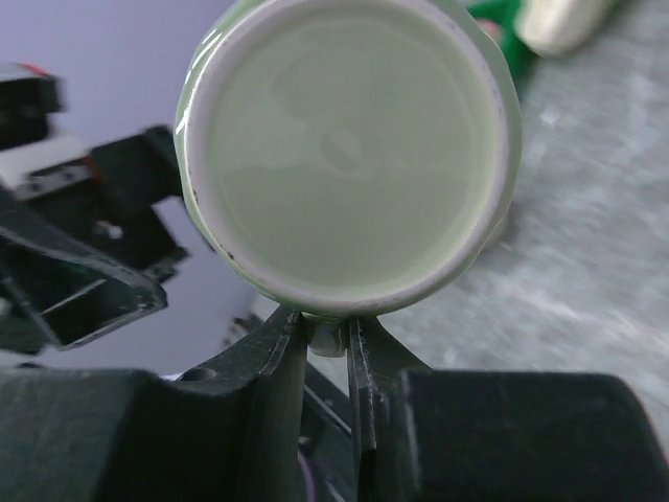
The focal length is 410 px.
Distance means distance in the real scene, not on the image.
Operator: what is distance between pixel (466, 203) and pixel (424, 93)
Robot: 2.7 centimeters.
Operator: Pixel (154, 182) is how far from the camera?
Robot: 28.7 centimeters.
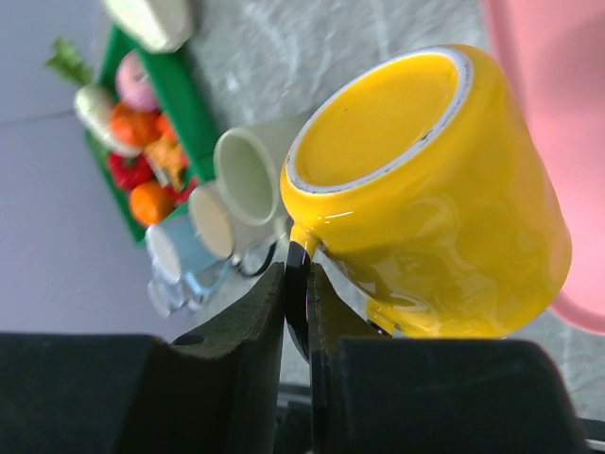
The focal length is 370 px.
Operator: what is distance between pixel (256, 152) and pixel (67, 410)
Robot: 36.0 centimeters.
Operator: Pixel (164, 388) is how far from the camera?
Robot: 3.3 centimeters.
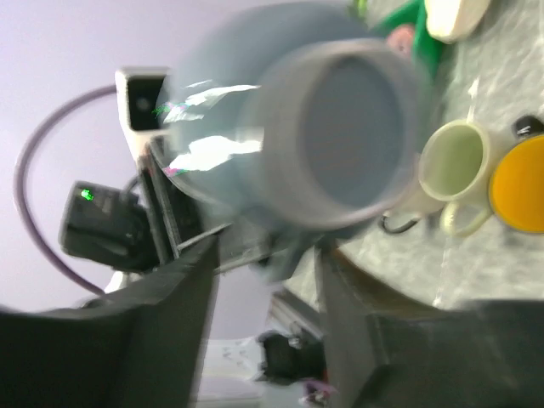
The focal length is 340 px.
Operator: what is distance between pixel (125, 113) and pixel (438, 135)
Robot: 33.0 centimeters.
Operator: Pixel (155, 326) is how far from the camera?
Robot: 7.4 centimeters.
